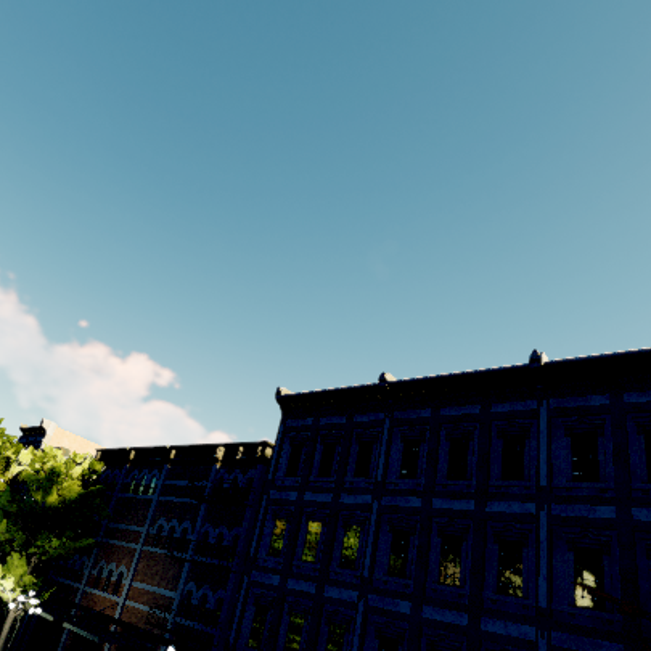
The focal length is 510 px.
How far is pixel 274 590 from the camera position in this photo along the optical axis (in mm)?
17188

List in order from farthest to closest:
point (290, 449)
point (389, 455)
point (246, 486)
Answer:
point (246, 486)
point (290, 449)
point (389, 455)

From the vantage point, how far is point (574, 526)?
13415mm

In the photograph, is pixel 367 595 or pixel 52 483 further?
pixel 52 483

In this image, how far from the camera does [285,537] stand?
60.0ft

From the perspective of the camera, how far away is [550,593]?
1283 centimetres

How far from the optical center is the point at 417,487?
16467 millimetres

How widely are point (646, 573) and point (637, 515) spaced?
1.26 metres

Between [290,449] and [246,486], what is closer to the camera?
[290,449]

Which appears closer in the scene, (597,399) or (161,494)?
(597,399)

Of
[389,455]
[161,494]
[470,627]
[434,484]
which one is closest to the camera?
[470,627]

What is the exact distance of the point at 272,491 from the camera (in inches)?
774

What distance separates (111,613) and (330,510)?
45.4 feet

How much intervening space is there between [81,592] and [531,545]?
74.6 ft

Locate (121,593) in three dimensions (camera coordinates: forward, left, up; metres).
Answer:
(23.14, 9.97, -13.10)

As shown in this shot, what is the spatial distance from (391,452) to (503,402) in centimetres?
397

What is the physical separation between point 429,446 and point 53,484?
1757 centimetres

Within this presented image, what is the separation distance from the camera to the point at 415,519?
15.8 m

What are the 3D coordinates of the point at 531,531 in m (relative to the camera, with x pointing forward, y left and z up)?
(13.97, -5.28, -5.45)

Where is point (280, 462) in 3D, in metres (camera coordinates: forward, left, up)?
(20.40, 1.91, -5.57)

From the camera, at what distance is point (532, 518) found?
13956 mm

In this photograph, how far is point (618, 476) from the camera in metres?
13.4

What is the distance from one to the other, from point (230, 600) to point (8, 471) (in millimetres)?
19052
